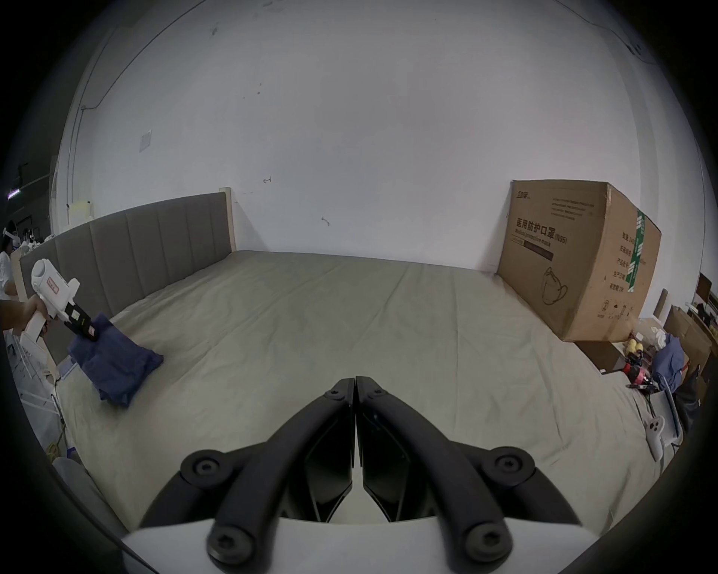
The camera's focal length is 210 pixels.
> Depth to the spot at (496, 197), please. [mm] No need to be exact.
about 846 millimeters
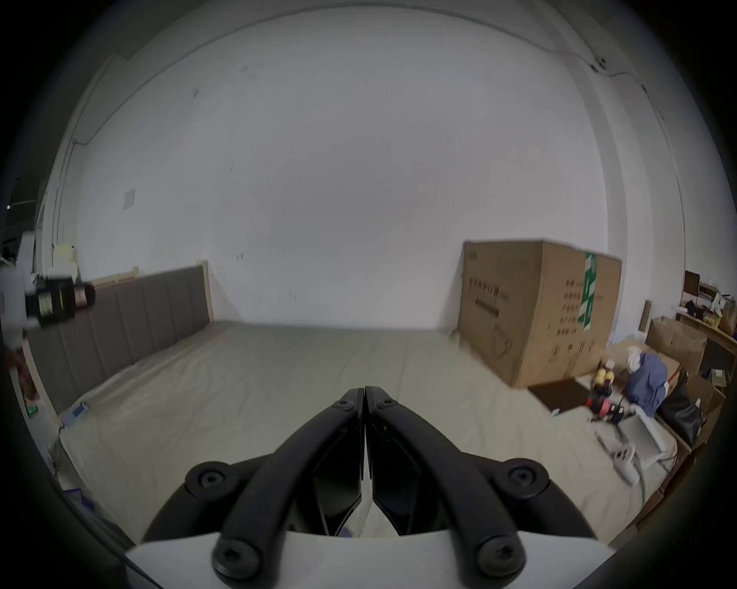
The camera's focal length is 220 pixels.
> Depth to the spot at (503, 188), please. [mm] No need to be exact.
about 1003 millimeters
